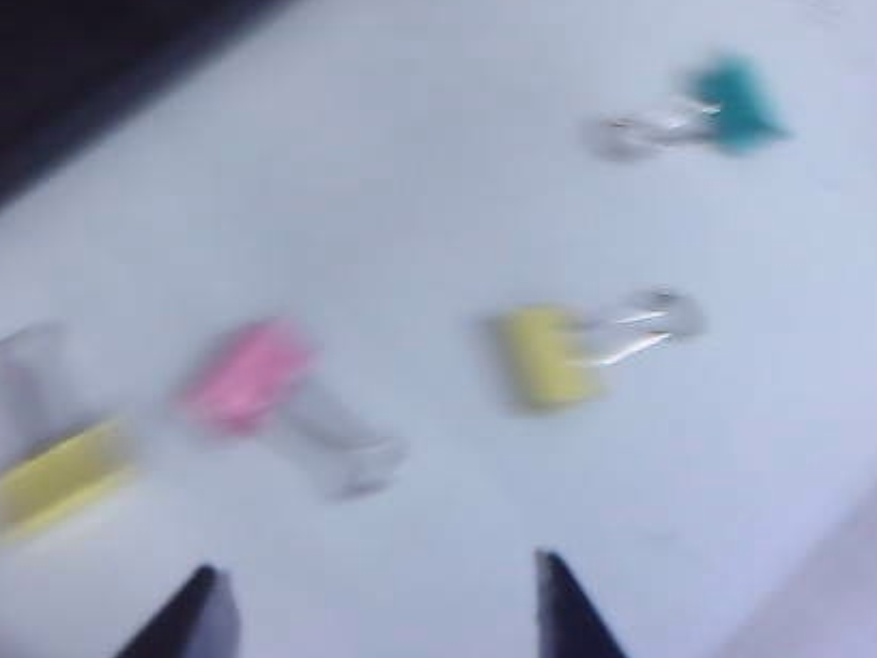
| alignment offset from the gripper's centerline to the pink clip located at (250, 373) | 0.047 m to the left and 0.071 m down. |
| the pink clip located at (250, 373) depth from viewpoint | 0.234 m. |
